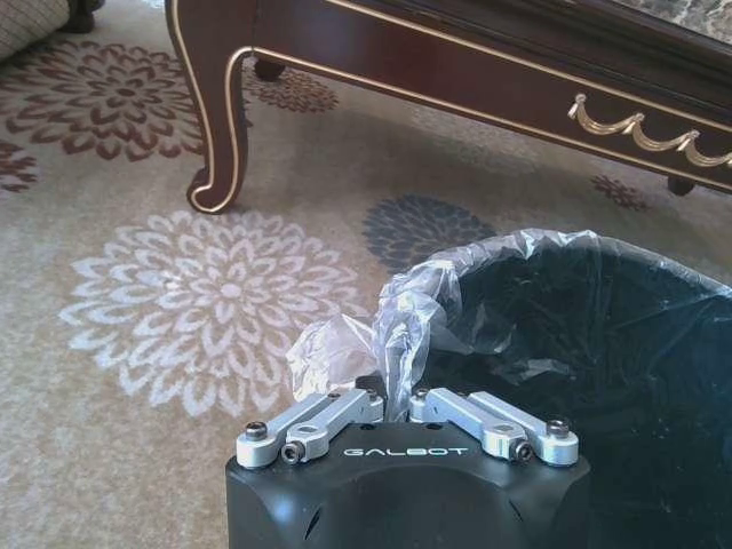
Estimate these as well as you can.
The distance between the lens and the point at x=411, y=185 is 1087mm.
The direct distance between the point at x=193, y=253 and the point at x=594, y=76 works out to 667mm.
The distance from the camera to the point at x=615, y=140 is 718mm.
The distance between the lens and the point at x=546, y=50 is 622mm.
Between the point at x=546, y=50 and the point at x=80, y=510, the distance is 786mm.
Measured in 3D, the distance from the point at x=615, y=140 to the point at x=276, y=252 is 590mm.
The distance from the camera to the point at x=80, y=510 is 443mm.
